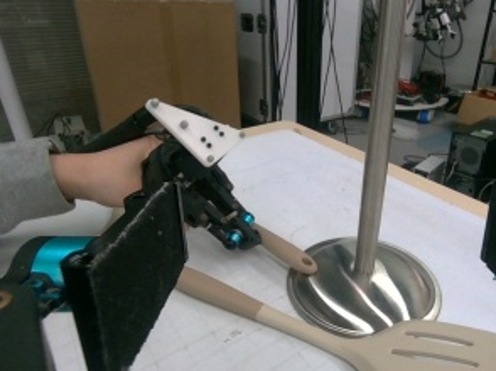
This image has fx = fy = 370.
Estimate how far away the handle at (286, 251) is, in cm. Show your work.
Physical size ≈ 7.0 cm
Edge pixels: (259, 234), (314, 270)
Apparent size = √((314 − 259)² + (270 − 234)²) = 66 px
Distance = focal length × physical size ÷ apparent size = 370 × 7.0 ÷ 66 = 39.2 cm
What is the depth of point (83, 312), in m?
0.06
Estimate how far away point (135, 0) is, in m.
1.67
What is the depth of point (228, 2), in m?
1.89
